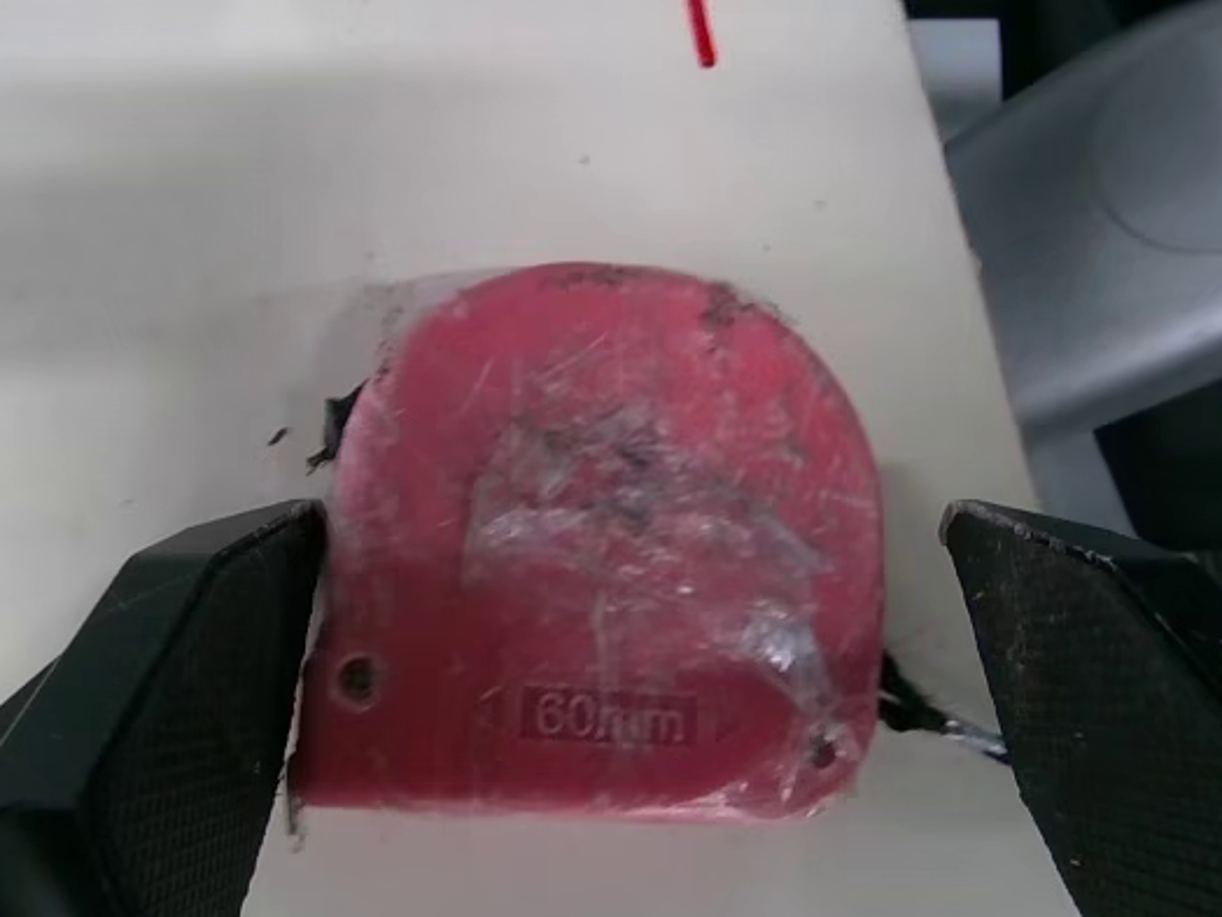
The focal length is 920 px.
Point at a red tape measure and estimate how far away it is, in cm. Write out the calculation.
Position in the image: (595, 535)
Edge pixels: (330, 531), (882, 548)
Apparent span = sqrt((882 - 330)^2 + (548 - 531)^2) = 552 px
Physical span ≈ 5.4 cm
Depth = focal length * physical span / apparent span = 920 * 5.4 / 552 = 9.0 cm
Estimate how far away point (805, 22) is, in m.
0.128
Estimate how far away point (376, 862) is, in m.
0.088
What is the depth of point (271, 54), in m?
0.112
